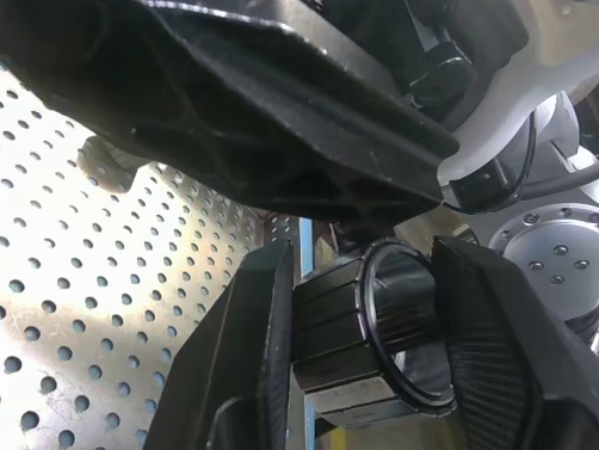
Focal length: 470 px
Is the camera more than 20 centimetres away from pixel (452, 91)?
no

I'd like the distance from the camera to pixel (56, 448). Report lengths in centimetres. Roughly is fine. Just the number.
17

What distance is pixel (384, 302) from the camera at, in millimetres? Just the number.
92

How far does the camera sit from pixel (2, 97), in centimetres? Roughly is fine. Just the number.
25

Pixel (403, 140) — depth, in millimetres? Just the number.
73

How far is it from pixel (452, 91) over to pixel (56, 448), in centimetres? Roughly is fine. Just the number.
17

